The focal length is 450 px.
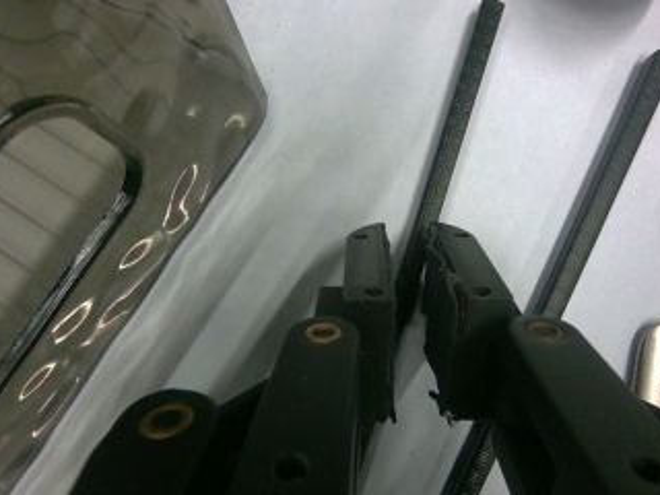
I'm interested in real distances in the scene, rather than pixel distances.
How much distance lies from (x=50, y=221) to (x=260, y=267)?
0.181 ft

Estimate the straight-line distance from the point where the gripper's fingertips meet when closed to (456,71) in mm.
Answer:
57

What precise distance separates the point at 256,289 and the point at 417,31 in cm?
8.1

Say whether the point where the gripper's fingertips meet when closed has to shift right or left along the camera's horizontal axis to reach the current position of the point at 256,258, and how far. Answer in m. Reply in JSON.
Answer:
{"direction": "left", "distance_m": 0.037}

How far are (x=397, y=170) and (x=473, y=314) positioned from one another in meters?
0.053

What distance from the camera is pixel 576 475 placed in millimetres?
47

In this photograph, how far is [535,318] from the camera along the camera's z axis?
7.0 cm

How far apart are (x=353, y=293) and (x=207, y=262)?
0.052 meters

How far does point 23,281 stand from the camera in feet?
0.384

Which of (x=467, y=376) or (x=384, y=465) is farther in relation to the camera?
(x=384, y=465)

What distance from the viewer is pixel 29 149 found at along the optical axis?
122 millimetres

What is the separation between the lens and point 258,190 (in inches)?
4.56

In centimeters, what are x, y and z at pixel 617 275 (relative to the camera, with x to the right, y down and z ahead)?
(7.1, 0.7, 10.5)

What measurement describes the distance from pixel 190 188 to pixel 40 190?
47 millimetres

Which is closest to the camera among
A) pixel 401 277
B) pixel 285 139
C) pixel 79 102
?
pixel 79 102

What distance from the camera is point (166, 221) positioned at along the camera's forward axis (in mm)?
100

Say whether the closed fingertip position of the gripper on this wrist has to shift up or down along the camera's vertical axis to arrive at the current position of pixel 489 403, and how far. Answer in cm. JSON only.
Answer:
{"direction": "down", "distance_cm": 1.9}

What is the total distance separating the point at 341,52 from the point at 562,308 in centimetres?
8.7

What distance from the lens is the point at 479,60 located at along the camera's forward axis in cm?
11.5

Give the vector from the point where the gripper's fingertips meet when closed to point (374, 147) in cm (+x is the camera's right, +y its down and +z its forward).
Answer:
(-0.7, -3.3, 0.3)

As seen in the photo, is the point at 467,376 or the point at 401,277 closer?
the point at 467,376

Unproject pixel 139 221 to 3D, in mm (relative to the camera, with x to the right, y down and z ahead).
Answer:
(-37, -5, 91)

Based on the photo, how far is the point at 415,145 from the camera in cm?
11.4

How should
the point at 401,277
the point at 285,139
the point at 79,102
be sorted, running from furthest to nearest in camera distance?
the point at 285,139 → the point at 401,277 → the point at 79,102

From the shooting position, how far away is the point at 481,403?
76 mm

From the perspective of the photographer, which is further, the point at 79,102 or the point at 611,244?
the point at 611,244

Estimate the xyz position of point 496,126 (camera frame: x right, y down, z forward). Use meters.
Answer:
(0.043, -0.031, 0.113)
